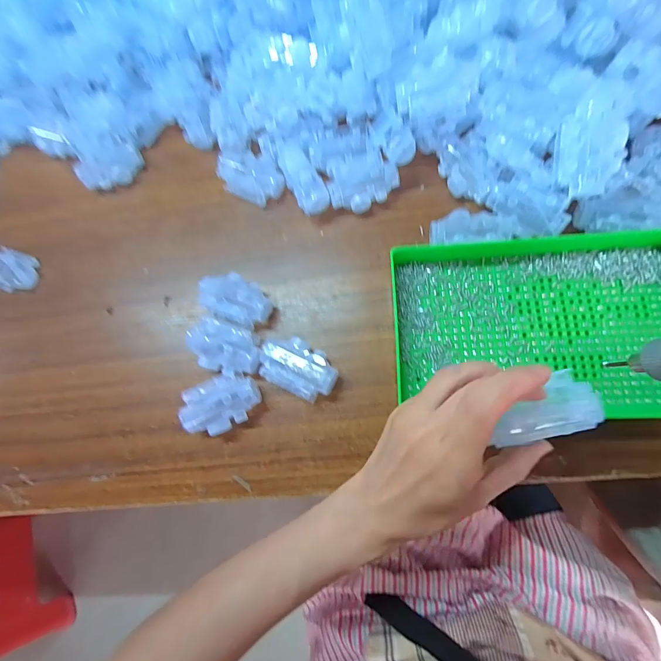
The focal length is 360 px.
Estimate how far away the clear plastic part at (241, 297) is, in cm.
34.7
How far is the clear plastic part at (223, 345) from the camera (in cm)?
33.3
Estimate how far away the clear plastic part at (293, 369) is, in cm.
32.1
